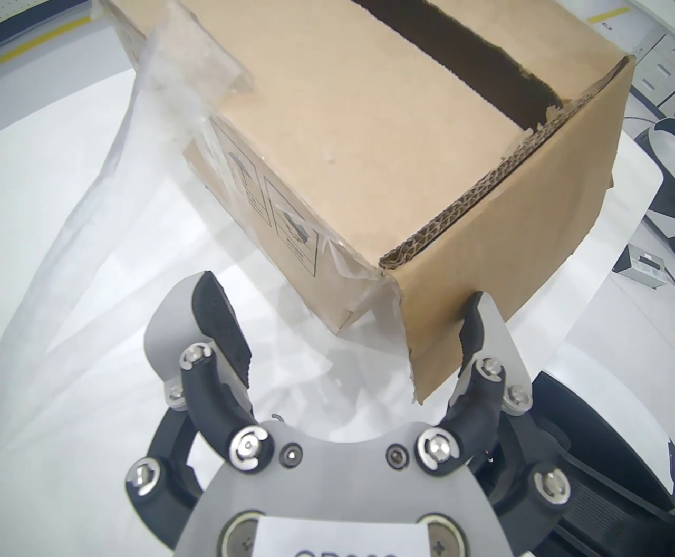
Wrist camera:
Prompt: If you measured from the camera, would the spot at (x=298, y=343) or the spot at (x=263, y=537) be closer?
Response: The spot at (x=263, y=537), it seems.

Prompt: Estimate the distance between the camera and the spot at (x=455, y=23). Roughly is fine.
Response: Approximately 0.16 meters.

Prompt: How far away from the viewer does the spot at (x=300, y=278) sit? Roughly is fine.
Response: Roughly 0.17 meters from the viewpoint.

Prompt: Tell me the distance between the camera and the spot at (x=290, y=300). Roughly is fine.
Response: The spot at (x=290, y=300) sits about 0.24 meters away.

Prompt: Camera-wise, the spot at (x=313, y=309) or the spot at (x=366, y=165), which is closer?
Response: Closer: the spot at (x=366, y=165)

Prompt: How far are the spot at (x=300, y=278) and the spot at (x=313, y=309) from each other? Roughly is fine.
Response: About 0.05 meters, straight-line.

